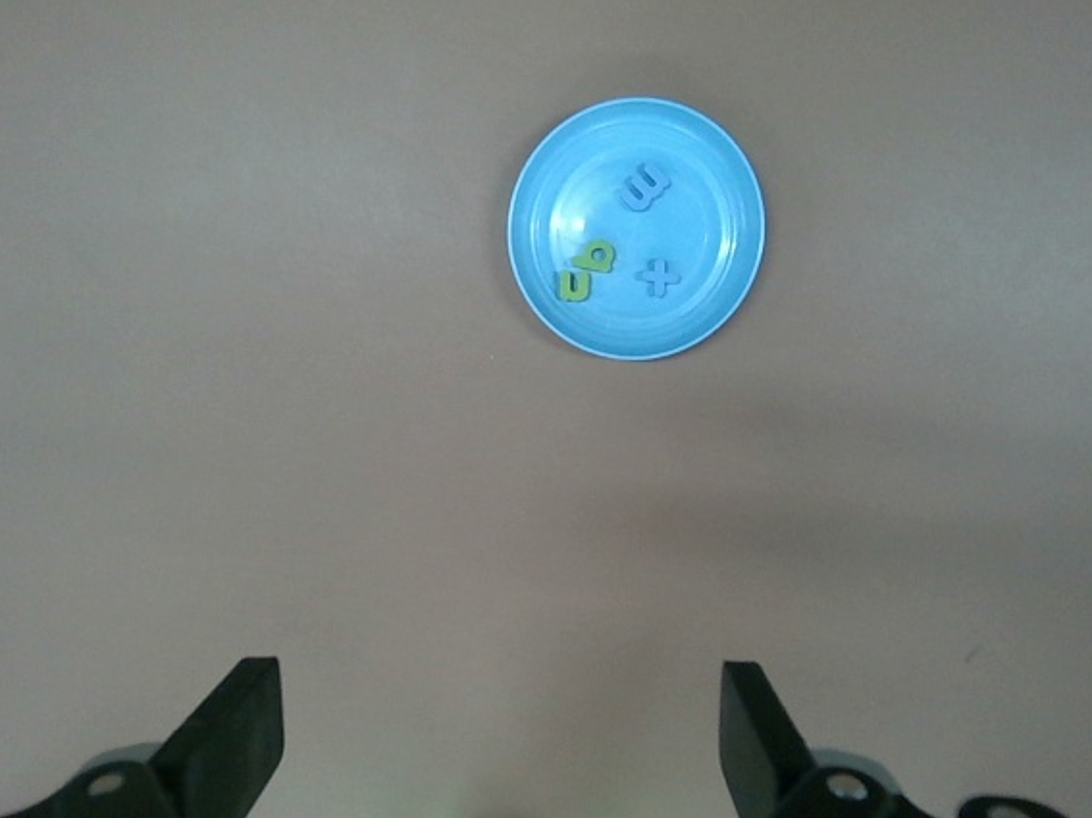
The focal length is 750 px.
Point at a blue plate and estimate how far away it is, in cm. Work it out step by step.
Position in the image: (715, 164)
Edges: (636, 99), (636, 360)
Size in the image = 360 - 99 = 261 px
Real size ≈ 20.0 cm
Distance from the camera = focal length * real size / size in the image = 750 * 20.0 / 261 = 57.5 cm
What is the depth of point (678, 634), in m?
0.663
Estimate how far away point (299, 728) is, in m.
0.693
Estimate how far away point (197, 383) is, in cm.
63.8
